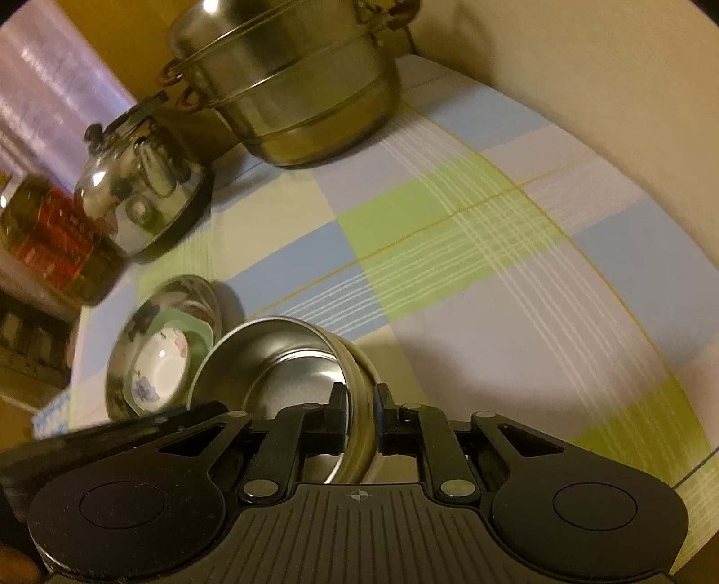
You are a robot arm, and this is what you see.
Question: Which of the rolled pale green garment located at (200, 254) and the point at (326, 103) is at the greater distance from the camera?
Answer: Rolled pale green garment not visible.

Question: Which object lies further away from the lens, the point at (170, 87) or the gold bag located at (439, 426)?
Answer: Gold bag not found.

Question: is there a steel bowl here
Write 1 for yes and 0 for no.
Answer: 1

